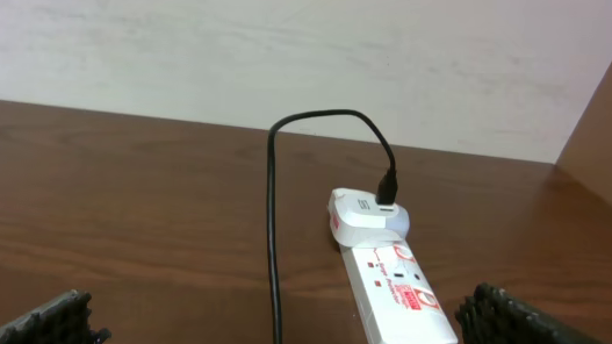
- range to the white adapter at (412,339) from gripper tips (inches): 8.6
